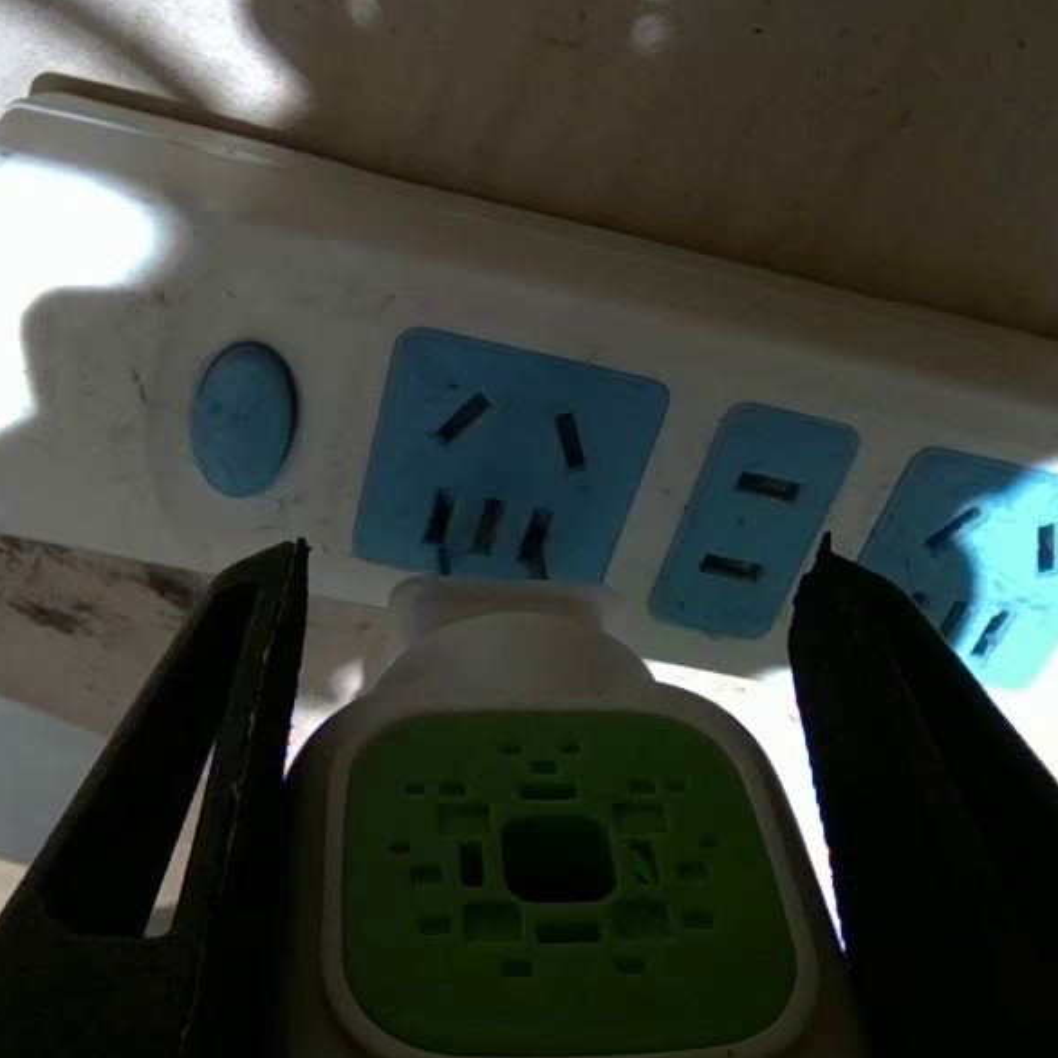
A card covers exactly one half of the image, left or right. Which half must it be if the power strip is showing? right
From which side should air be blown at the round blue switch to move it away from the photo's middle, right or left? right
